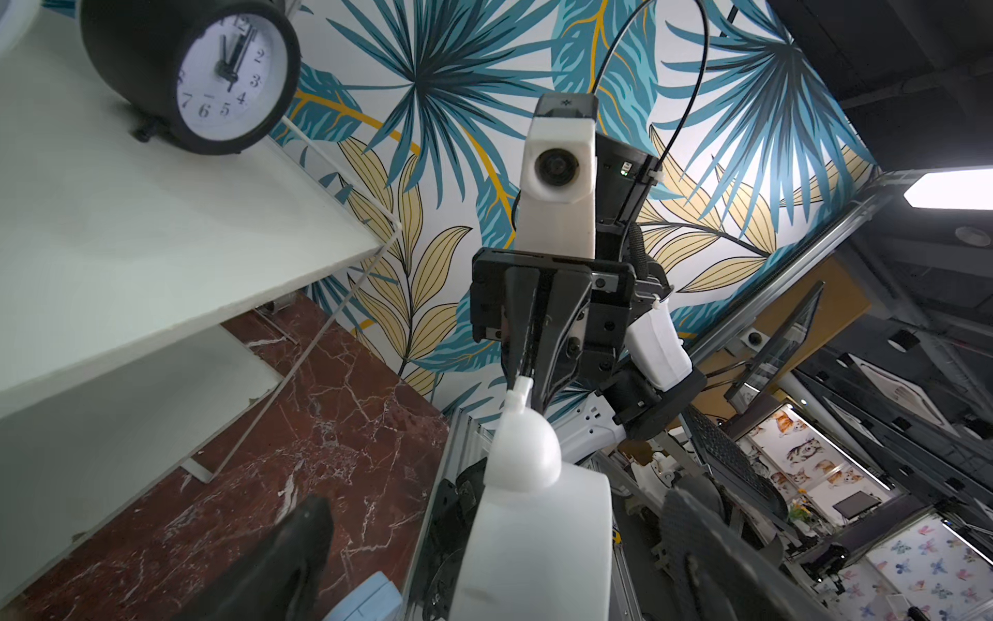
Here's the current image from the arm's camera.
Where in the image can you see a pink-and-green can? Not in view.
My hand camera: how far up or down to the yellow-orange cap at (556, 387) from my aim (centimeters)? Not found.
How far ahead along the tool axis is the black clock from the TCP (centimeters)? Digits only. 15.1
